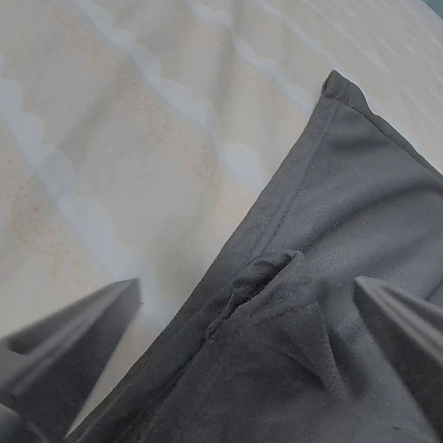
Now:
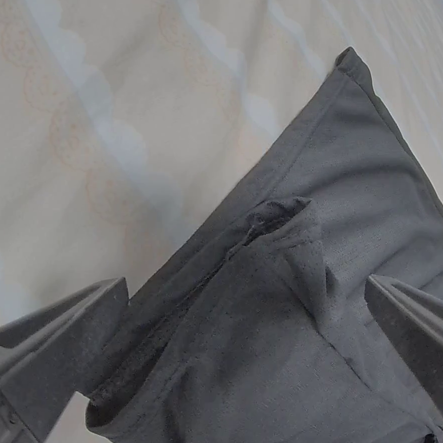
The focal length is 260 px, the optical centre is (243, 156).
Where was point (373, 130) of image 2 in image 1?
[381, 153]
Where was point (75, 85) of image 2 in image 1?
[37, 167]
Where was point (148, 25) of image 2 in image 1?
[108, 94]
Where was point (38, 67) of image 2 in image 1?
[2, 154]
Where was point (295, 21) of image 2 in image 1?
[267, 59]
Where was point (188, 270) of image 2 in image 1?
[174, 354]
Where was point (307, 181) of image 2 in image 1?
[310, 228]
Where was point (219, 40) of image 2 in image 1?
[185, 95]
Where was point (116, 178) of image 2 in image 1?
[83, 259]
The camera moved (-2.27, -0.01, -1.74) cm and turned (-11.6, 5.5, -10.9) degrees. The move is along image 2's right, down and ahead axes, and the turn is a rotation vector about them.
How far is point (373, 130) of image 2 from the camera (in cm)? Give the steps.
In image 1: (381, 153)
Lens distortion: too large to triangulate
Estimated depth ≈ 20.7 cm
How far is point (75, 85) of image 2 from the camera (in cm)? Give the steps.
In image 1: (37, 167)
Lens distortion: too large to triangulate
Estimated depth ≈ 10.3 cm
